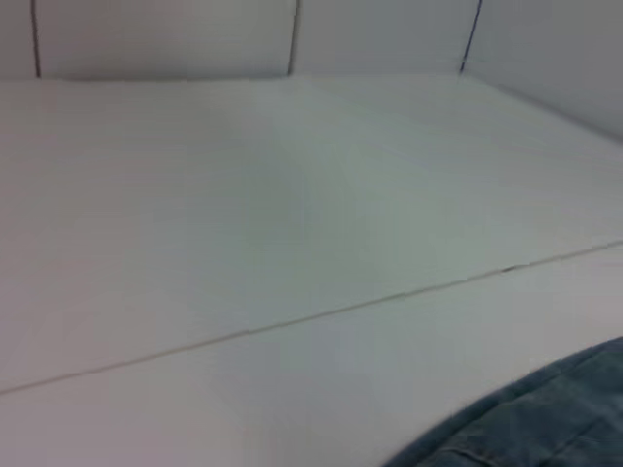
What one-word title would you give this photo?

Tiles

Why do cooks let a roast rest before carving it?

Resting helps the meat hold on to its juices when it's cut.

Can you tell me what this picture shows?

A mostly bare, pale tiled surface with thin joint lines meets light tiled walls at the back, and something dark blue-grey pokes into the lower right corner.

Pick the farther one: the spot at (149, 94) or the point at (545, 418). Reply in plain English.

The spot at (149, 94).

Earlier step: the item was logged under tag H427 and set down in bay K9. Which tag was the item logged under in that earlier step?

It was logged under tag H427.

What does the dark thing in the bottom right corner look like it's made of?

It looks like it's made of fabric.

